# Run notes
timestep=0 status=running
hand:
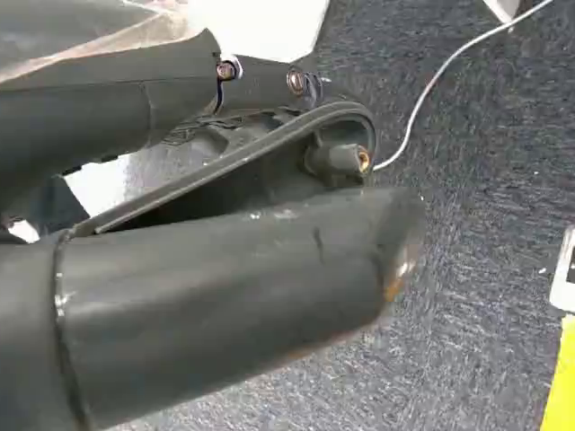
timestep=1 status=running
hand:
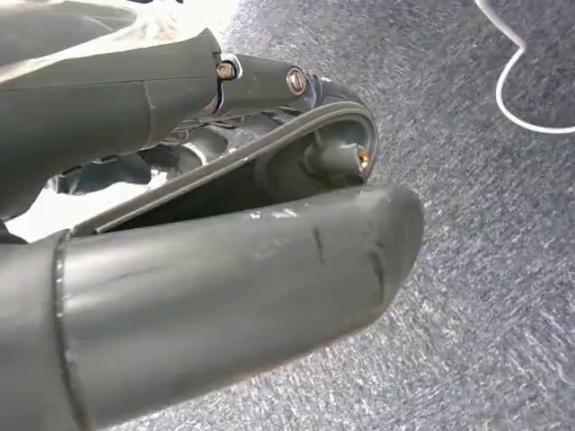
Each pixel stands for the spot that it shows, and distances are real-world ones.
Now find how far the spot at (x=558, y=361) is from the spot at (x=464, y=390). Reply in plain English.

The spot at (x=558, y=361) lies at a distance from the spot at (x=464, y=390) of about 12.1 cm.

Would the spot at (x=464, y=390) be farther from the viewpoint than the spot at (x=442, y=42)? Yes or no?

No

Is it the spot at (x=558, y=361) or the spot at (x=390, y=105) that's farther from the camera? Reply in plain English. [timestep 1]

Given the spot at (x=558, y=361) and the spot at (x=390, y=105), the farther one from the lens is the spot at (x=390, y=105).

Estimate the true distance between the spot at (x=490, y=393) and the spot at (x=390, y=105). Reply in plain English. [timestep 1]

Measured in 3D, the distance from the spot at (x=490, y=393) to the spot at (x=390, y=105) is 52.0 cm.

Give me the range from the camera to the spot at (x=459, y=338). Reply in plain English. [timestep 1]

The depth of the spot at (x=459, y=338) is 56.5 cm.

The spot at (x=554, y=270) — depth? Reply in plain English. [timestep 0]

The camera sees the spot at (x=554, y=270) at a depth of 52.8 cm.

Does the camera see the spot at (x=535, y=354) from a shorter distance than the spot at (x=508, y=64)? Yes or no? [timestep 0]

Yes

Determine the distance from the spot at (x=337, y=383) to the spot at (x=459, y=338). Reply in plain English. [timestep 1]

In the real scene, the spot at (x=337, y=383) and the spot at (x=459, y=338) are separated by 21.4 cm, point to point.

